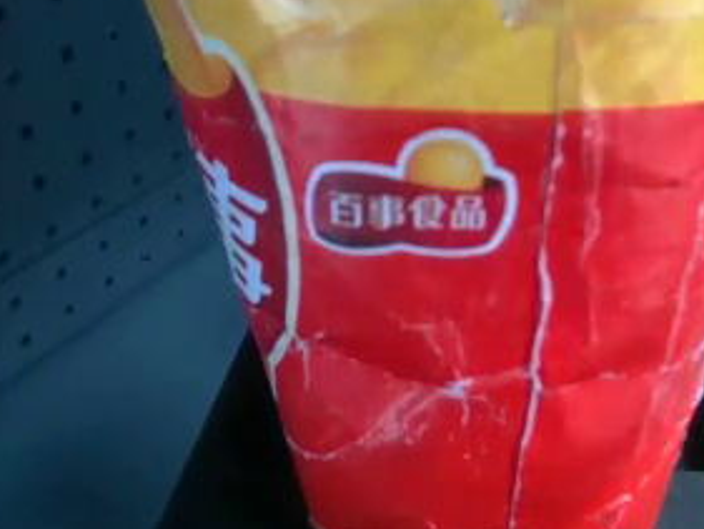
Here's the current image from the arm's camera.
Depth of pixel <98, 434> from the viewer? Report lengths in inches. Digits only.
13.9

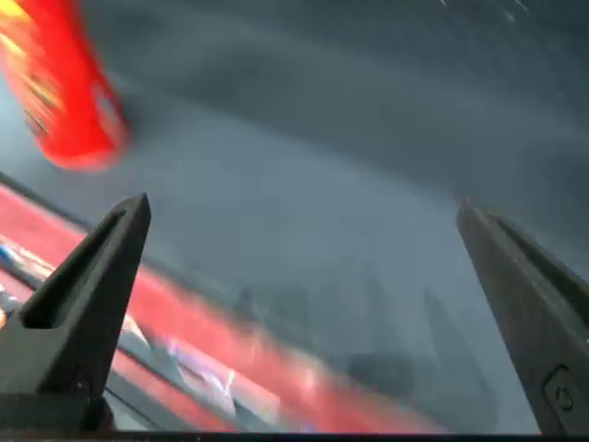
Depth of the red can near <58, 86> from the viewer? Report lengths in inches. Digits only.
9.8

